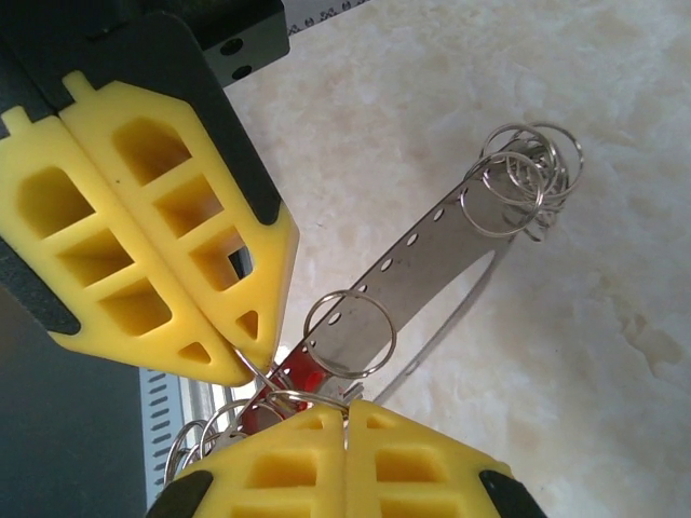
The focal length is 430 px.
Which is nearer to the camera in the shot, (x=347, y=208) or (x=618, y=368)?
(x=618, y=368)

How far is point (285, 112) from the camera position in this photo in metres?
0.502

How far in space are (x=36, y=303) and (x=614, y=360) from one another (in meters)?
0.343

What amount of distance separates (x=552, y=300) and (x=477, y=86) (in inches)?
9.65

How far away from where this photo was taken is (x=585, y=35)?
44.1 cm

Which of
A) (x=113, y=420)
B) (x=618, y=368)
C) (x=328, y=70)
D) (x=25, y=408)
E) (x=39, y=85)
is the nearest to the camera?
(x=39, y=85)

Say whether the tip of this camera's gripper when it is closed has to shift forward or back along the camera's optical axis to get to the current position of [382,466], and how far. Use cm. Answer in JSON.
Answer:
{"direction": "back", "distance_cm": 2.3}

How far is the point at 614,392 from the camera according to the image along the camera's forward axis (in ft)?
0.966

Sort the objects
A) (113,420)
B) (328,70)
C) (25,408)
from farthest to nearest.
1. (328,70)
2. (25,408)
3. (113,420)

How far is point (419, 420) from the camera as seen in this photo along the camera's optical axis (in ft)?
1.044

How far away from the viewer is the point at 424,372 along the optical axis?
0.333 metres

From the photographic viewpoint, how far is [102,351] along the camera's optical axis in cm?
8.5

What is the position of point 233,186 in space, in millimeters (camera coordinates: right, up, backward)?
(-21, 15, -80)

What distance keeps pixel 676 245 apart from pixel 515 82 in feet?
0.724

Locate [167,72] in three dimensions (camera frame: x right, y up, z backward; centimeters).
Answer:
(-3.1, 3.3, -7.2)

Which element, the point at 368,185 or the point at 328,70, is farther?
the point at 328,70

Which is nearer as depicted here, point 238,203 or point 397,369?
point 238,203

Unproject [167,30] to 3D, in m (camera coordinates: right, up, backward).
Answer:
(-0.030, 0.040, -0.072)

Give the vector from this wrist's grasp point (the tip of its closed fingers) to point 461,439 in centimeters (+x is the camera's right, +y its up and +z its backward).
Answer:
(8.3, -9.2, -21.2)

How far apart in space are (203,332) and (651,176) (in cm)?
40.3

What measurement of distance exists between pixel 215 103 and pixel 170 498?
0.064 metres

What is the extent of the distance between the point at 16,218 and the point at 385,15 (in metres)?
0.565

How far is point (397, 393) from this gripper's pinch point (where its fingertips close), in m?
0.250

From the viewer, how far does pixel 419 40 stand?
1.640 feet

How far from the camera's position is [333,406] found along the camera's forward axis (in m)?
0.087

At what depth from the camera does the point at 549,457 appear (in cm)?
28.8

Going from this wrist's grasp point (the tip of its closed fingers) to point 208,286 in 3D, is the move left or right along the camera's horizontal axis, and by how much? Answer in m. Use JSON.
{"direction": "left", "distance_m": 0.028}
